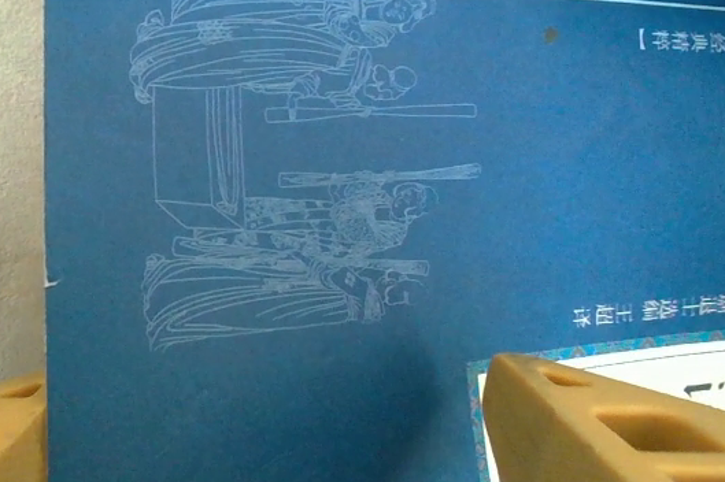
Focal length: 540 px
Prompt: Where do I need to move, side to side and up and down, to be pointing at the blue book near 329,204 in millimeters? Digits only. Count right and up as positive.
Response: [+7, +27]

Prompt: After a 36 millimetres push forward along its pointing axis, is the end effector still shy of the blue book near 329,204?
Response: No.

